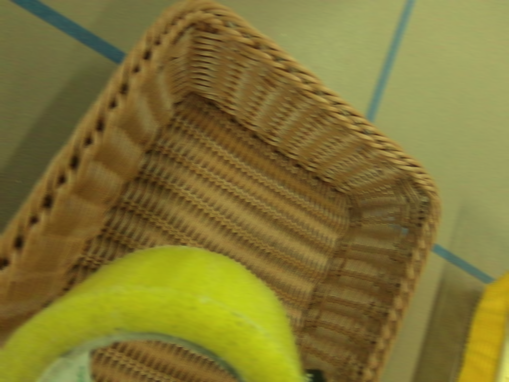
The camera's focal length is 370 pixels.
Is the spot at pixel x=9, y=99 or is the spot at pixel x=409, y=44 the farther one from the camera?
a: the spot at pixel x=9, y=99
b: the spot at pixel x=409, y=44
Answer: b
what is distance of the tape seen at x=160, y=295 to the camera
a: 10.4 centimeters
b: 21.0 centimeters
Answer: a
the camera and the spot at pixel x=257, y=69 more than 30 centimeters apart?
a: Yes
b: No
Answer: b
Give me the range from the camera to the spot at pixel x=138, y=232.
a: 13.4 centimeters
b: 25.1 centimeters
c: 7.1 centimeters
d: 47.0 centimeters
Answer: b
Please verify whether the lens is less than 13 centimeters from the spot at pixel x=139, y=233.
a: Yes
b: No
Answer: b
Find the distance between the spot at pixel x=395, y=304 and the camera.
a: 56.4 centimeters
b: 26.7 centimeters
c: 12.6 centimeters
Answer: b
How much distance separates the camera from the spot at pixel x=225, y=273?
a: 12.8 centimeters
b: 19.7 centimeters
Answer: a
